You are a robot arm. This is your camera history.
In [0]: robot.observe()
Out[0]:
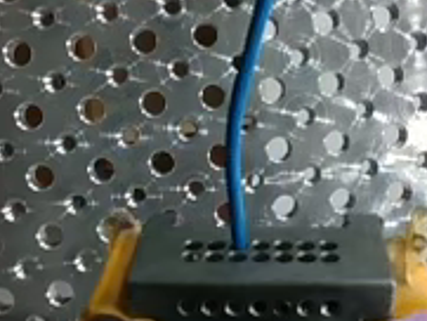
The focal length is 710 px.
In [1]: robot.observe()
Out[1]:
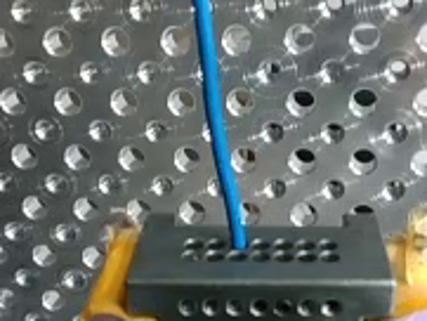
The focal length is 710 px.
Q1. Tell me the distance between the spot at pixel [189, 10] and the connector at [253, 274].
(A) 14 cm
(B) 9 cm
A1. (A) 14 cm

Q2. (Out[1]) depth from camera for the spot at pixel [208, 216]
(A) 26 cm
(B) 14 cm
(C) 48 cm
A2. (A) 26 cm

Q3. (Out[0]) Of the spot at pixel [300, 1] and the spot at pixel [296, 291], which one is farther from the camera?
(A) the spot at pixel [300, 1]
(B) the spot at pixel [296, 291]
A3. (A) the spot at pixel [300, 1]

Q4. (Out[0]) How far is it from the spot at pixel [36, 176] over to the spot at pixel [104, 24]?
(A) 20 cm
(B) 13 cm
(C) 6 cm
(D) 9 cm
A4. (C) 6 cm

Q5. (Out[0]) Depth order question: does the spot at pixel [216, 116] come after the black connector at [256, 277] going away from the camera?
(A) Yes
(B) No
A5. (A) Yes

